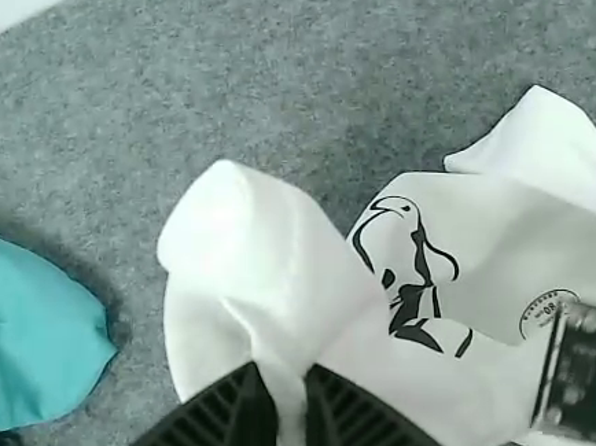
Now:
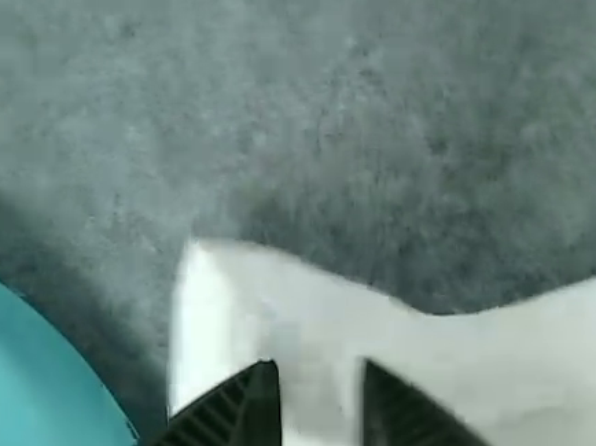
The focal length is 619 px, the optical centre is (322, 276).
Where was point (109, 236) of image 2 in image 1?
[43, 201]
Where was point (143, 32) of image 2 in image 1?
[30, 94]
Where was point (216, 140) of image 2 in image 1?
[83, 135]
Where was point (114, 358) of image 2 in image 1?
[64, 258]
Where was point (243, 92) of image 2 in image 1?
[90, 106]
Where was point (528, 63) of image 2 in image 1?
[230, 43]
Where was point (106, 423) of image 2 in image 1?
[63, 276]
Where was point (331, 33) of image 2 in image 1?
[127, 62]
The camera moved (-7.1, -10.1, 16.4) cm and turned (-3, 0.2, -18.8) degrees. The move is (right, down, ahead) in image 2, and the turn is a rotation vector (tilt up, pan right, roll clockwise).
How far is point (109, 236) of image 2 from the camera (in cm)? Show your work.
Same point in image 1: (43, 201)
Lens distortion: small
With the camera's turn undone = (43, 201) rotated by (3, -0.2, 18.8) degrees = (82, 81)
Parallax in y = 81 − 236 = -155 px
Pixels from centre = 81 − 276 = -195 px
Depth = (focal length × move down − pixels from centre × move ahead) ÷ parallax = (619 × (-10.1) − (-195) × 16.4) ÷ (-155) = (-6251.9 − (-3198)) ÷ (-155) = -3053.9 ÷ (-155) = 19.7 cm
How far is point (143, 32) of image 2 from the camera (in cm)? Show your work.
Same point in image 1: (30, 94)
Lens distortion: small
With the camera's turn undone = (30, 94) rotated by (3, -0.2, 18.8) degrees = (103, -29)
Parallax in y = -29 − 32 = -61 px
Pixels from centre = -29 − 276 = -305 px
Depth = (focal length × move down − pixels from centre × move ahead) ÷ parallax = (619 × (-10.1) − (-305) × 16.4) ÷ (-61) = (-6251.9 − (-5002)) ÷ (-61) = -1249.9 ÷ (-61) = 20.5 cm
